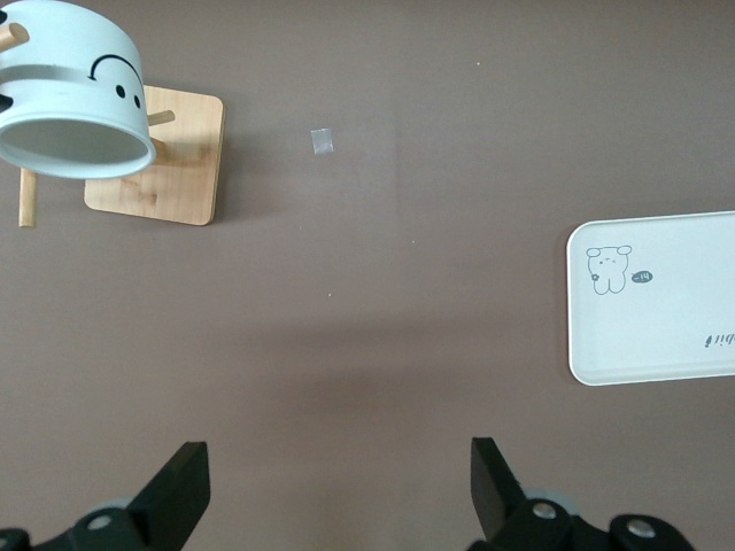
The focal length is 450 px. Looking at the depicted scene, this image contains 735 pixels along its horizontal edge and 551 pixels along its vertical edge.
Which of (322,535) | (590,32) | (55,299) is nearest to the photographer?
(590,32)

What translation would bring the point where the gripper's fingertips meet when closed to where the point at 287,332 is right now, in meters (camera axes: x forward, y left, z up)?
(0.424, 0.100, -0.006)

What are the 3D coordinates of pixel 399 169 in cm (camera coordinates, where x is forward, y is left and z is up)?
(56.4, -3.5, 14.1)

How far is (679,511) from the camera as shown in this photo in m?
0.621

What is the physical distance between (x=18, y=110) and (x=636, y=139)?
0.629 m

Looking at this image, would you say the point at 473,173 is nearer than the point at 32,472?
Yes

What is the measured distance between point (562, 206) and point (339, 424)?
1.350 feet

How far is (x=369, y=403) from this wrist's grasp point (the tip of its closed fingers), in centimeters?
44.9

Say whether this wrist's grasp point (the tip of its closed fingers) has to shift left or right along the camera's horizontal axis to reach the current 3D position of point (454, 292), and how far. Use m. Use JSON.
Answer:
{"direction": "right", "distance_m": 0.119}

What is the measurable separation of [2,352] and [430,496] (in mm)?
610

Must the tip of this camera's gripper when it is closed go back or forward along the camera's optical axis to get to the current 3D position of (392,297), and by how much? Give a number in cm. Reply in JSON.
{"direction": "forward", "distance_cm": 41.9}

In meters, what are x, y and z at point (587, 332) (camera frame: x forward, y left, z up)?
(0.588, -0.287, -0.069)

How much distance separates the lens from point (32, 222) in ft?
1.091

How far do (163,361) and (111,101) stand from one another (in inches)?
15.41

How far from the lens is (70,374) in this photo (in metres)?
0.594

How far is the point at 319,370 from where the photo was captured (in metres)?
0.595

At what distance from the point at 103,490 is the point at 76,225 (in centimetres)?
36.7

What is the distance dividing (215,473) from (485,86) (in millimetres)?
625

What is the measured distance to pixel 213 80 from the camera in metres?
0.550

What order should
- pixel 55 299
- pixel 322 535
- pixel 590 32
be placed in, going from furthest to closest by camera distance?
pixel 322 535 → pixel 55 299 → pixel 590 32

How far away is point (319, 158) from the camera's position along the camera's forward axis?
0.562 m

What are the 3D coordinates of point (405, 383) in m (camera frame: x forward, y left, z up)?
(0.597, -0.047, -0.139)

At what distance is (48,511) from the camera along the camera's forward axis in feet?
2.022

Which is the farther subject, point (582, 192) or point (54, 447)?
point (54, 447)

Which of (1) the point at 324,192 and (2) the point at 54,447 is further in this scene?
(2) the point at 54,447

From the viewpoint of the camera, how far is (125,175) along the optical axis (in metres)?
0.355

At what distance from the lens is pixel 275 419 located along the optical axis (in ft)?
1.977
